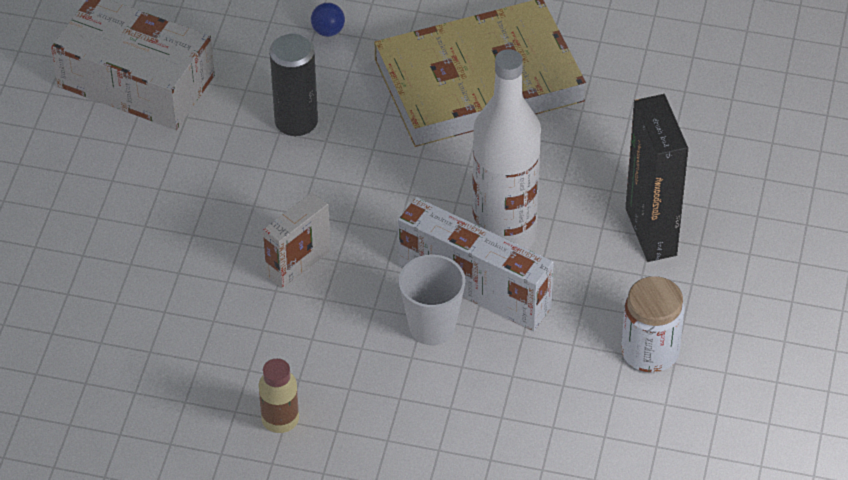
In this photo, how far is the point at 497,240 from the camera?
10.372ft

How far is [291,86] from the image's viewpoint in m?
3.301

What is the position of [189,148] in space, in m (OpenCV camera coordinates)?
(-0.283, -0.111, 3.367)

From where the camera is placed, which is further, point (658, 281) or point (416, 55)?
point (416, 55)

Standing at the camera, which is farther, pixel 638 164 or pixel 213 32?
pixel 213 32

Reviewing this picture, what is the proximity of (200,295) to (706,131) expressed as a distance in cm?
65.0

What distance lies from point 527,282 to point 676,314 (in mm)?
173

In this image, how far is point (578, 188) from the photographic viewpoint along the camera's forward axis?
130.86 inches

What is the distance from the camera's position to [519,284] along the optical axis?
313.9 cm

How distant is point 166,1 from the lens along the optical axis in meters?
3.519

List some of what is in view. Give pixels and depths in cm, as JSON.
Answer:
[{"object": "box", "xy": [656, 177], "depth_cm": 313.2}, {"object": "bottle", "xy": [278, 397], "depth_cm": 305.4}]

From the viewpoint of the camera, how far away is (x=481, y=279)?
10.414ft

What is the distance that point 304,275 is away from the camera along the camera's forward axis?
3244 mm

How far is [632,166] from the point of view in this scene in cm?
322.5

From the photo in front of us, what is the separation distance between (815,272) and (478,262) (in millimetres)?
404

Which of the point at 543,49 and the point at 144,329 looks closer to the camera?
the point at 144,329

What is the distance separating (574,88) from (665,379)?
16.78 inches

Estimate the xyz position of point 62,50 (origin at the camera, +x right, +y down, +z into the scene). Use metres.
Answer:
(-0.437, -0.229, 3.368)
